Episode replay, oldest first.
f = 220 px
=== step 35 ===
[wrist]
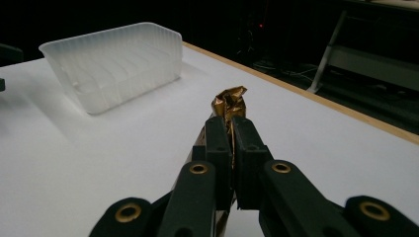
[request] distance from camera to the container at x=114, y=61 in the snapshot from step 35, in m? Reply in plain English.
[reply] It's 0.482 m away.
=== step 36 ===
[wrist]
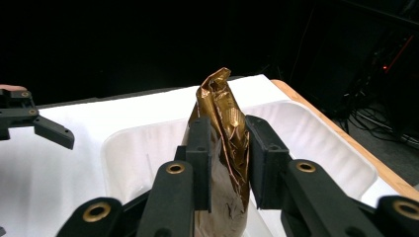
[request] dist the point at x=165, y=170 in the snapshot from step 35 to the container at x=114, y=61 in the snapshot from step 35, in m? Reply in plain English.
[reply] roughly 0.311 m
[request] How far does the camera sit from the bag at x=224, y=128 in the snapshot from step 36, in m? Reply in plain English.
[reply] About 0.092 m.
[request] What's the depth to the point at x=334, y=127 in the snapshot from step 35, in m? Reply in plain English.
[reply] Its depth is about 0.386 m.
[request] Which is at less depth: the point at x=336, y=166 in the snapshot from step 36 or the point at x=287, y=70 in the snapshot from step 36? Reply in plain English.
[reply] The point at x=336, y=166 in the snapshot from step 36, I think.
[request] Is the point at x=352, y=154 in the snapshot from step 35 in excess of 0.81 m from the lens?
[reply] no
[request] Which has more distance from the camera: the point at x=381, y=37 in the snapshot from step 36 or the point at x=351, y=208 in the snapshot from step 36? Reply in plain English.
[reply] The point at x=381, y=37 in the snapshot from step 36 is the farther one.
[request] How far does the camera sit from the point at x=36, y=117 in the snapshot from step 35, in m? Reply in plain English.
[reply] About 0.369 m from the camera.
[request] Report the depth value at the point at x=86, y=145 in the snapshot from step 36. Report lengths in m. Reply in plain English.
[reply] It's about 0.297 m away.
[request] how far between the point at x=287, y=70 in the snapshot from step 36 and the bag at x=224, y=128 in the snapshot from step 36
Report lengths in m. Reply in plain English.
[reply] The distance is about 1.433 m.
